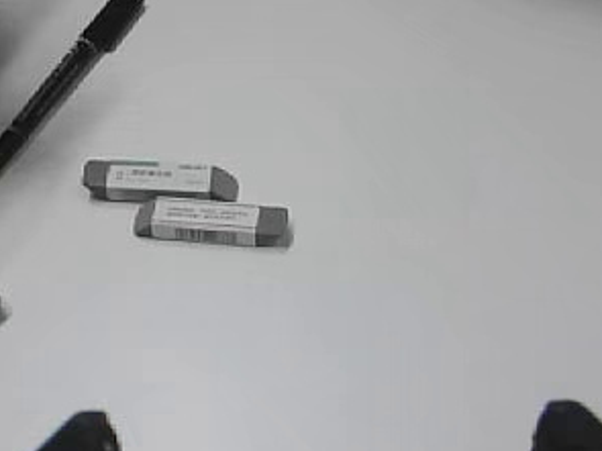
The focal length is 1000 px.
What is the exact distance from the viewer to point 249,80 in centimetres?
47.1

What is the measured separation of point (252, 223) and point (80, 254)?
0.070 m

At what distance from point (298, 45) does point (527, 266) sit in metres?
0.161

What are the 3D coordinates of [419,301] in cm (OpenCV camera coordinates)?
(4.7, 3.0, 39.5)

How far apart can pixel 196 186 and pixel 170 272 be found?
3.9 centimetres

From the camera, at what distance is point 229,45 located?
19.14 inches

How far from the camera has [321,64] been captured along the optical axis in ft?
1.574

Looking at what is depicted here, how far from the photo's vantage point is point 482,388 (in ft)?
1.216

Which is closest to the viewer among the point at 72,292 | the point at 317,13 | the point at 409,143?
the point at 72,292

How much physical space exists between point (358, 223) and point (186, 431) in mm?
116

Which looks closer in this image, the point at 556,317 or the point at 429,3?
the point at 556,317

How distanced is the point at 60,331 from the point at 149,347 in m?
0.035

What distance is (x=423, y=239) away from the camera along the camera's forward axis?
41.4cm

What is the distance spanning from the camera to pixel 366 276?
1.319ft

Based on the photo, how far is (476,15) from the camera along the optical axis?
502 millimetres

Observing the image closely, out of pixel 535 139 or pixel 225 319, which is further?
pixel 535 139

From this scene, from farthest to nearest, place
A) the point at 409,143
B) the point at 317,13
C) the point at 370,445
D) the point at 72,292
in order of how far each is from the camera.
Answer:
the point at 317,13 > the point at 409,143 > the point at 72,292 > the point at 370,445

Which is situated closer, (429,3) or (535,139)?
(535,139)

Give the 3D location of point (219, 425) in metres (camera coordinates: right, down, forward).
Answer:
(-0.030, 0.073, 0.361)

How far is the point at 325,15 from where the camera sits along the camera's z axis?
19.71 inches

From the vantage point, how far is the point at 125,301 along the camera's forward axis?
0.395 meters

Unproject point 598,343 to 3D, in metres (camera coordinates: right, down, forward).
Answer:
(0.116, 0.046, 0.383)
